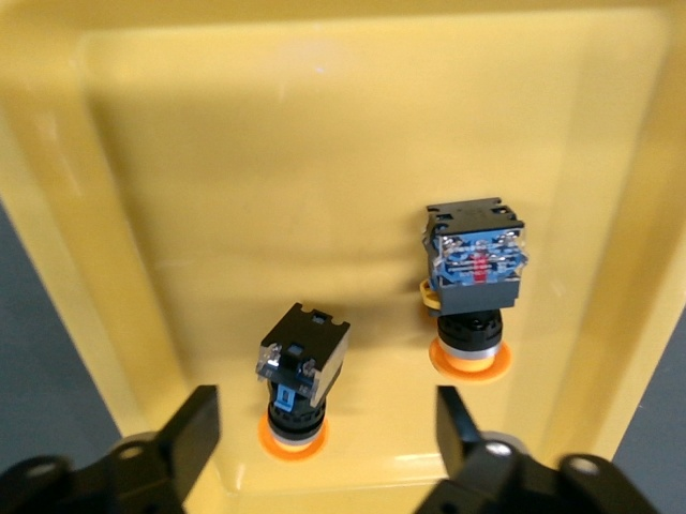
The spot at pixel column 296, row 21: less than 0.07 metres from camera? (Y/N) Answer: N
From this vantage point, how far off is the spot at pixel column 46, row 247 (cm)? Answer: 15.2 centimetres
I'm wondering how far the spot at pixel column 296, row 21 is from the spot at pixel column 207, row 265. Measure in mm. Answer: 110 millimetres
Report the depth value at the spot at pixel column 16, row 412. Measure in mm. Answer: 245 millimetres
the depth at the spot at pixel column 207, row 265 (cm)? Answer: 19.3 centimetres
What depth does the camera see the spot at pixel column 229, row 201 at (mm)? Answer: 177 millimetres
